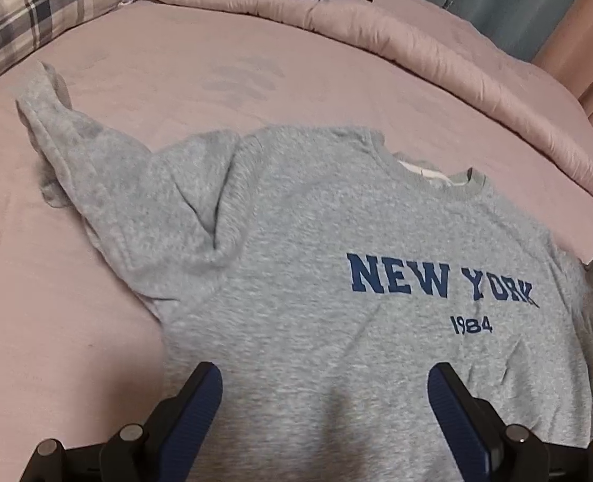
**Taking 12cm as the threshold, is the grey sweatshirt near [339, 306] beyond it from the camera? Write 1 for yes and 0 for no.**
1

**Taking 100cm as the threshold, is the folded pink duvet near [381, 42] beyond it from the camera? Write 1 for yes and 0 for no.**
0

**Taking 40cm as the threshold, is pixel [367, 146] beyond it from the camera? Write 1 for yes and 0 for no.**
0

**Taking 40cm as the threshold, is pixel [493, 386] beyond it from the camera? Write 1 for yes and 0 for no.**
0

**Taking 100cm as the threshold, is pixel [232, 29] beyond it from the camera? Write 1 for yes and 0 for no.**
0

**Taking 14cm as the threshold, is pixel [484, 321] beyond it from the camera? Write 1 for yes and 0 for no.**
1

